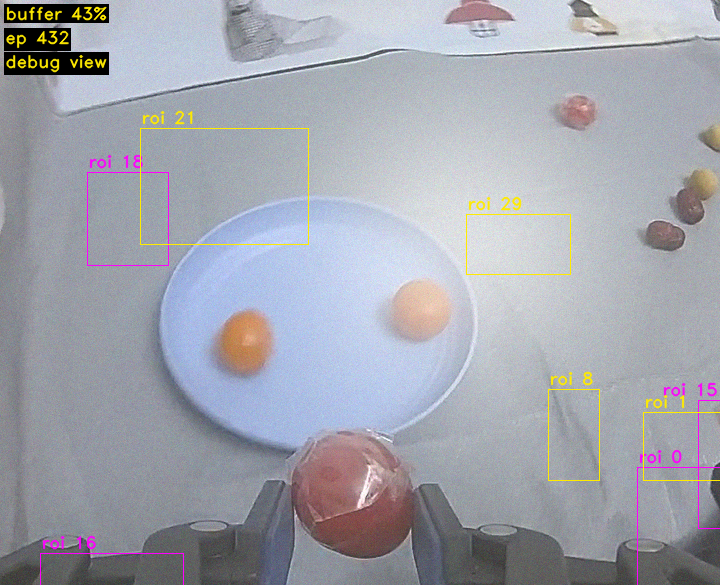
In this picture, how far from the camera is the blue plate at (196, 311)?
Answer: 42.3 cm
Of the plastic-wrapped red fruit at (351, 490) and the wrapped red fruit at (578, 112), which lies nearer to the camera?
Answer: The plastic-wrapped red fruit
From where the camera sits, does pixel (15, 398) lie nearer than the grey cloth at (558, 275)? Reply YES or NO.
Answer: YES
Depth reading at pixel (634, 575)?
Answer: 8.3 cm
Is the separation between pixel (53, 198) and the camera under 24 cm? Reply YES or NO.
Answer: NO
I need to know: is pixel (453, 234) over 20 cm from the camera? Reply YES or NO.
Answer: YES
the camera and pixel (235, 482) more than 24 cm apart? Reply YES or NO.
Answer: YES
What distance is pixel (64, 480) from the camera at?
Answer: 35.4 cm
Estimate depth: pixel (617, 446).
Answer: 37.8 cm
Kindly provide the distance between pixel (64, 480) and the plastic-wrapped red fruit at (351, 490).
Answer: 28.2 cm
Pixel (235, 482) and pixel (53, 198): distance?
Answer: 28.8 cm
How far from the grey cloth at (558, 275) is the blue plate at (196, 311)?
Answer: 25.0 cm
